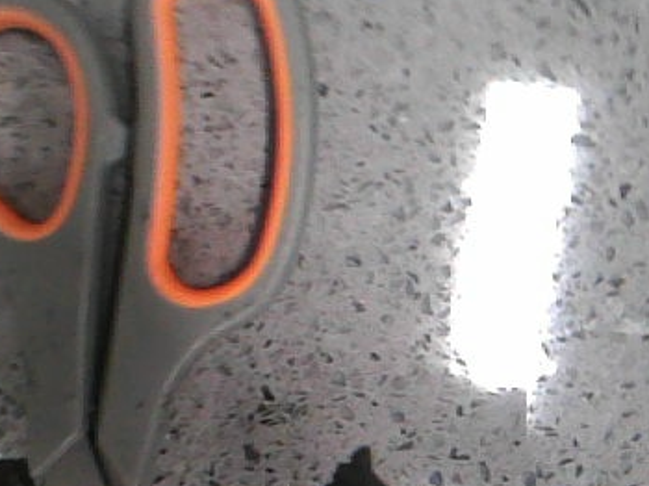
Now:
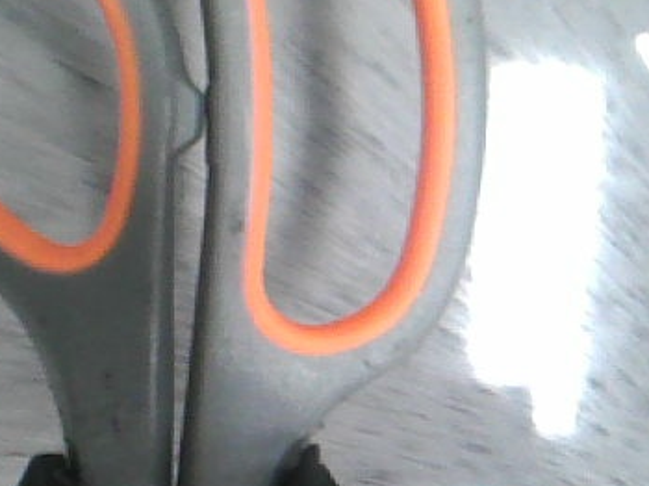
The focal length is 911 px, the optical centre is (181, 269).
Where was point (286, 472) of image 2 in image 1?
on the gripper
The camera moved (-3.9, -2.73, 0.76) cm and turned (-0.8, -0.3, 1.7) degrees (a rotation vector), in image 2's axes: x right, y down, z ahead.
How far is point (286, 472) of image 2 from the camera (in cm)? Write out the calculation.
Same point in image 1: it moves with the camera, so can't triangulate
Estimated depth ≈ 10.9 cm
